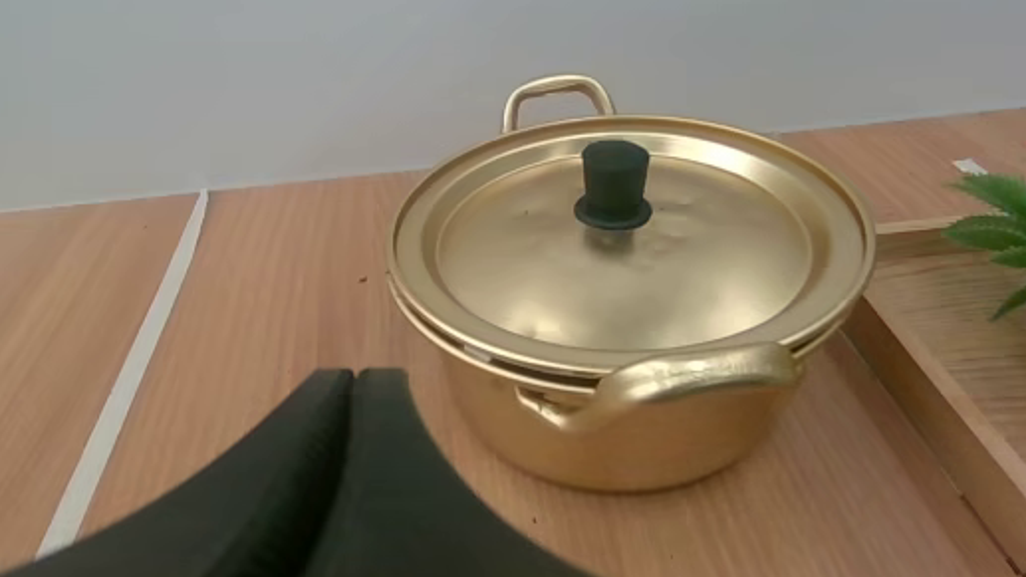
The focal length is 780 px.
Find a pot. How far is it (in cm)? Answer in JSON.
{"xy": [628, 284], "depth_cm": 25.1}
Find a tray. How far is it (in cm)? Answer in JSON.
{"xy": [981, 385], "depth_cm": 28.7}
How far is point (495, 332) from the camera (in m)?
0.242
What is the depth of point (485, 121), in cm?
48.7
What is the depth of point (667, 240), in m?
0.265
